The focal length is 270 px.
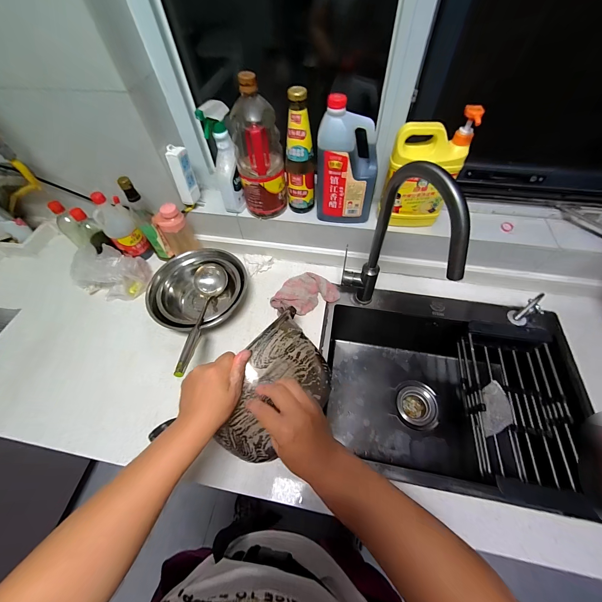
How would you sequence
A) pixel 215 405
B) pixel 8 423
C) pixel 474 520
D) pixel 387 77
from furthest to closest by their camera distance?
pixel 8 423
pixel 387 77
pixel 474 520
pixel 215 405

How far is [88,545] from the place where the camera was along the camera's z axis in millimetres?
242

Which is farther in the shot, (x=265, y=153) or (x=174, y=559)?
(x=265, y=153)

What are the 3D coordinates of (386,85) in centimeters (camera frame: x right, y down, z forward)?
(17.1, -43.2, 53.0)

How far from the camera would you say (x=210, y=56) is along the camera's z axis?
140.1 cm

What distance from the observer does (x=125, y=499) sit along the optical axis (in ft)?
0.87

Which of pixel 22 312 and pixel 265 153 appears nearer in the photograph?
pixel 265 153

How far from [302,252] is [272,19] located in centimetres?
153.9

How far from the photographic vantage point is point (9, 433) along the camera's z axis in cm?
61.7

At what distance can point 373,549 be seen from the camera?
0.27m

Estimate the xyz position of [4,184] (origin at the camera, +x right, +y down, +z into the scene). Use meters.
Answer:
(-0.842, -0.330, 0.753)

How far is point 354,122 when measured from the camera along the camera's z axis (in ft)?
1.75

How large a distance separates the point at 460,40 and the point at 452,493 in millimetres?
843

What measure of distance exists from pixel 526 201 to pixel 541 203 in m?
0.03

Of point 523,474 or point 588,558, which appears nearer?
point 588,558

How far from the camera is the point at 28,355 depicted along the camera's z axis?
2.270 feet

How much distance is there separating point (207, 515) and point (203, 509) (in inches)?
1.08

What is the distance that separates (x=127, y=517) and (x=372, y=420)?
61.5cm

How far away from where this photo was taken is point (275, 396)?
326mm

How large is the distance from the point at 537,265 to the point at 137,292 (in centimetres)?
105.8

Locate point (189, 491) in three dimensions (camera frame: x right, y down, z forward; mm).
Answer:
(-454, 774, 1079)

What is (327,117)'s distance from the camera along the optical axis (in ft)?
1.72

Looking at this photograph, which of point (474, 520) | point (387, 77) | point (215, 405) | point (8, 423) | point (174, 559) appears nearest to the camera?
point (215, 405)
